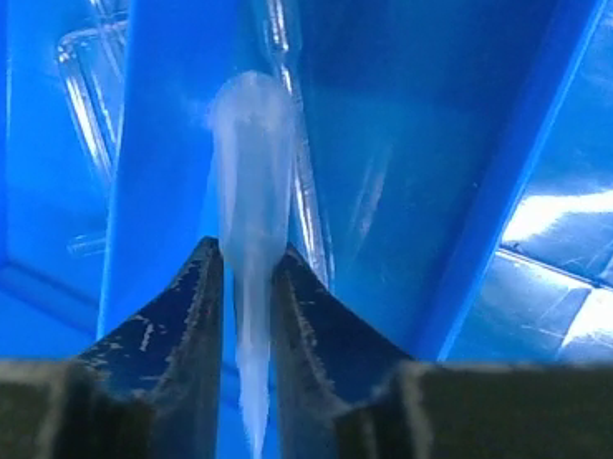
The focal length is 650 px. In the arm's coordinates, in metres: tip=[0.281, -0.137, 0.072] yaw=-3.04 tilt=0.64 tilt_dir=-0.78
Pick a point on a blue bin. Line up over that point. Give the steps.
Blue bin: at (542, 2)
Going straight down, the gripper lands at: (328, 177)
Gap right in the picture ≈ 0.052 m
Gap up in the picture ≈ 0.053 m
Picture right, in the arm's axes = (cos(yaw), sin(yaw)) = (cos(-3.04), sin(-3.04)) = (-0.995, -0.101)
Picture up, in the arm's axes = (-sin(yaw), cos(yaw)) = (0.101, -0.995)
Move = gap right · picture right + gap up · picture up = 0.052 · (-0.995, -0.101) + 0.053 · (0.101, -0.995) = (-0.046, -0.058) m
New position = tip + move = (0.281, -0.137) + (-0.046, -0.058) = (0.235, -0.195) m
Length of the move = √((-0.046)² + (-0.058)²) = 0.074 m
Lined up before moving (within 0.02 m)? 0.074 ≥ 0.02, so no
